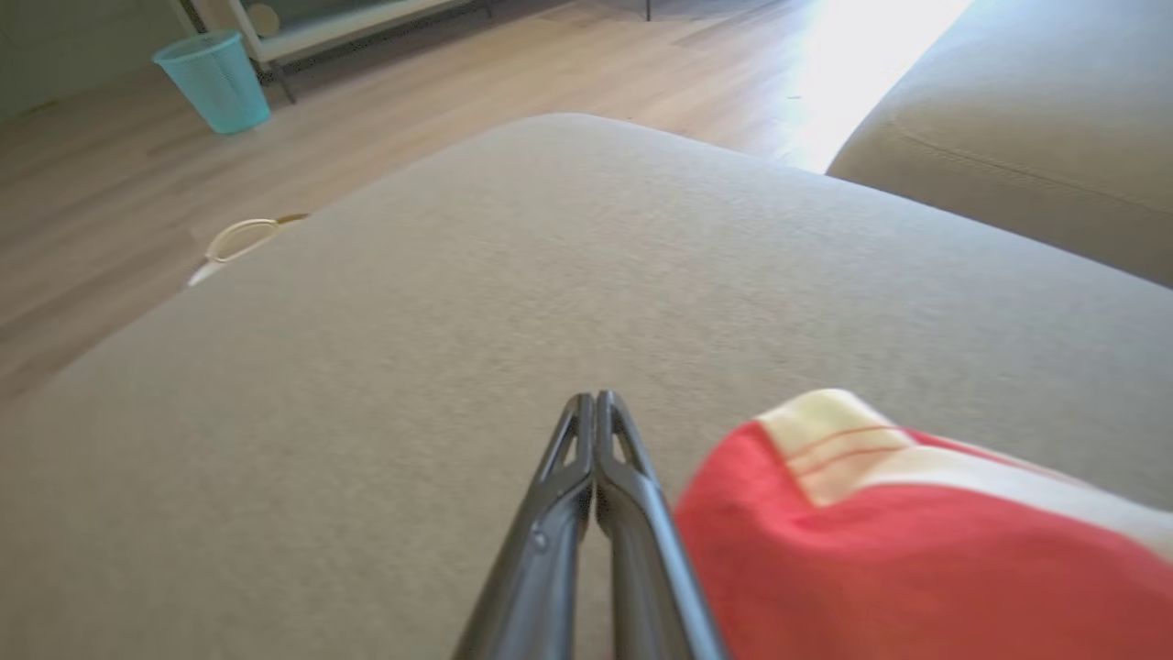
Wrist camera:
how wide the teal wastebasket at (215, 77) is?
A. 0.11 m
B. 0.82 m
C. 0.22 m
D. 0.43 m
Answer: C
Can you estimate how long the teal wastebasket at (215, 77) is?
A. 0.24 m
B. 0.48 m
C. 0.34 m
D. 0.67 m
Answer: C
